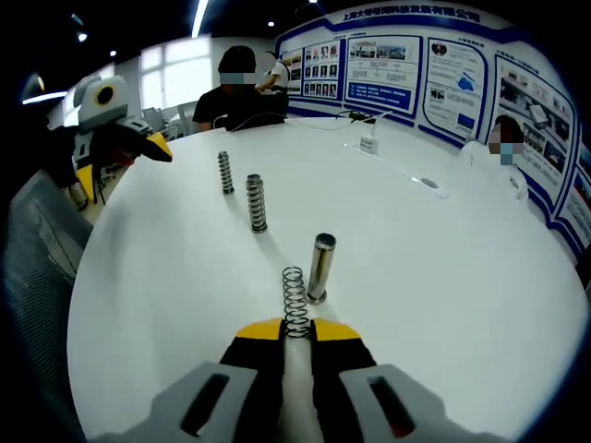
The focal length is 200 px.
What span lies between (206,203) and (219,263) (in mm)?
108

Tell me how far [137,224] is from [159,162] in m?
0.28

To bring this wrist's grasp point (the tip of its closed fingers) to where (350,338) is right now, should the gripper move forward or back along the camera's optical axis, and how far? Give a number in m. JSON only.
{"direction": "back", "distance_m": 0.047}

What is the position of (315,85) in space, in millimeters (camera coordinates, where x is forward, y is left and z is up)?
(2711, -293, 2480)

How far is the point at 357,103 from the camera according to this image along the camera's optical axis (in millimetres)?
2193

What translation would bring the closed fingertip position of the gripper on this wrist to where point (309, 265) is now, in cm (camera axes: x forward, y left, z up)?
(3.5, -0.5, 3.1)

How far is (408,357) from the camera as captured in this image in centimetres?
9.5

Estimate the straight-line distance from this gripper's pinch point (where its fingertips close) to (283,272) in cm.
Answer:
4.2

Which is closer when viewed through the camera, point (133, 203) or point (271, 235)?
point (271, 235)

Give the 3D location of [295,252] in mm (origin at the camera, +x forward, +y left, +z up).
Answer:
(171, 2, -21)

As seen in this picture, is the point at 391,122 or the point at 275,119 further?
the point at 391,122

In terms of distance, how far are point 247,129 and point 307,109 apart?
3.19m

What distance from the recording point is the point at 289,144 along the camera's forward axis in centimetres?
43.5

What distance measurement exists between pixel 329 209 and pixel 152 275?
20.1 centimetres

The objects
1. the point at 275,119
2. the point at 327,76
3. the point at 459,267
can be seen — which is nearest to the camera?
the point at 459,267

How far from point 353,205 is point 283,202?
86 millimetres

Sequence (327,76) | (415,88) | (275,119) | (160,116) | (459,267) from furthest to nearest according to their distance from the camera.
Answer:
(327,76) > (160,116) > (415,88) > (275,119) > (459,267)

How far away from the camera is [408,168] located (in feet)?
1.19

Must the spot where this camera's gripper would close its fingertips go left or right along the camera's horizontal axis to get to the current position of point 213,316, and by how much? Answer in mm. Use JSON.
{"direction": "left", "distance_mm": 64}

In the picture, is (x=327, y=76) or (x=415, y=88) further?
(x=327, y=76)

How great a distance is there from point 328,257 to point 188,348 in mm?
111

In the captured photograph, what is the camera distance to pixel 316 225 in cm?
20.1

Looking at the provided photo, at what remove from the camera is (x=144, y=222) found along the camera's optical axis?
19.7 centimetres

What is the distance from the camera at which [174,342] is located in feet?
0.32

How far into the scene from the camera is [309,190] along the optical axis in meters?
0.26

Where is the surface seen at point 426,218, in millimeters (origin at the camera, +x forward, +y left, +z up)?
(221, -172, 13)

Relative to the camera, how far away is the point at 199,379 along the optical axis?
4.4cm
